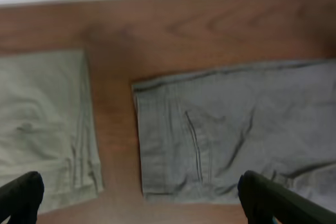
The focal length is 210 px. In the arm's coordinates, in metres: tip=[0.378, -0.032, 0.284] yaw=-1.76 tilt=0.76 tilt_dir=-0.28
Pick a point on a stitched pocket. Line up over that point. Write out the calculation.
Stitched pocket: at (197, 150)
Where the gripper would land: (126, 174)
Gap right in the picture ≈ 0.125 m
Gap up in the picture ≈ 0.042 m
Picture right, in the arm's axes = (cos(yaw), sin(yaw)) = (cos(-1.76), sin(-1.76)) = (-0.188, -0.982)
Picture up, in the arm's axes = (-sin(yaw), cos(yaw)) = (0.982, -0.188)
Move = gap right × picture right + gap up × picture up = 0.125 × (-0.188, -0.982) + 0.042 × (0.982, -0.188) = (0.018, -0.131) m
Goal = tip + move = (0.378, -0.032) + (0.018, -0.131) = (0.396, -0.163) m
Length of the move = √(0.018² + (-0.131)²) = 0.132 m
Lined up before the move (within 0.02 m)? 0.132 ≥ 0.02, so no
